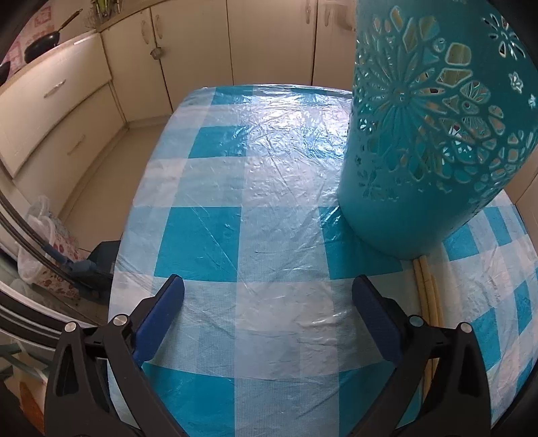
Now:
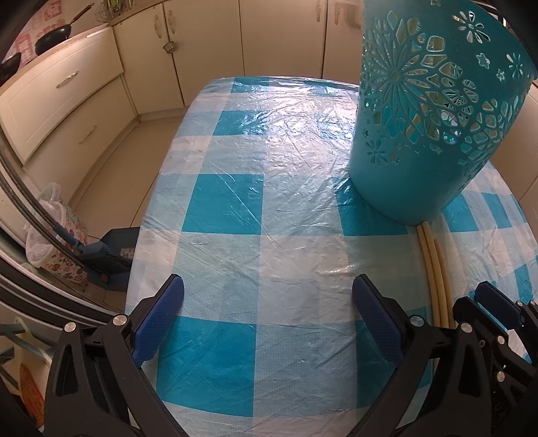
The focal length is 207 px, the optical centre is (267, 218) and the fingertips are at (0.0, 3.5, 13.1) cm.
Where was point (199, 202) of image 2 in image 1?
[172, 241]
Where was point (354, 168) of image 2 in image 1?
[345, 196]
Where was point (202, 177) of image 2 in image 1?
[174, 210]
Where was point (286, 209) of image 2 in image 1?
[266, 250]
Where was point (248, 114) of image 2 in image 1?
[228, 130]
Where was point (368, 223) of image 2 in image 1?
[358, 262]
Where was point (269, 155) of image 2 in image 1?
[248, 181]
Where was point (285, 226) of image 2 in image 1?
[263, 272]
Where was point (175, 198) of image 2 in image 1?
[146, 236]
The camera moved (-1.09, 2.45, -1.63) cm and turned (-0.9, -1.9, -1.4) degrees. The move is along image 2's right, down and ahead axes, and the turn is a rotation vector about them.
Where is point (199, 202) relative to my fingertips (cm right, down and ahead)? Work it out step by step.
In image 1: (172, 241)
Lens distortion: too large to triangulate
Estimated depth ≈ 15.0 cm
Right of the camera ≈ -5.1 cm
Down from the camera ≈ -1.2 cm
From the fingertips = (right, down, depth) - fingertips = (-5.1, -1.2, 15.0) - (0.0, 3.5, 13.1) = (-5.1, -4.7, 1.9) cm
Between the fingers? no
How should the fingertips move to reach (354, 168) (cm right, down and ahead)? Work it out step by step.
In image 1: (345, 196)
Lens distortion: too large to triangulate
Estimated depth ≈ 15.1 cm
Right of the camera ≈ 7.0 cm
Down from the camera ≈ -3.9 cm
From the fingertips = (right, down, depth) - fingertips = (7.0, -3.9, 15.1) - (0.0, 3.5, 13.1) = (7.0, -7.4, 2.0) cm
Between the fingers? no
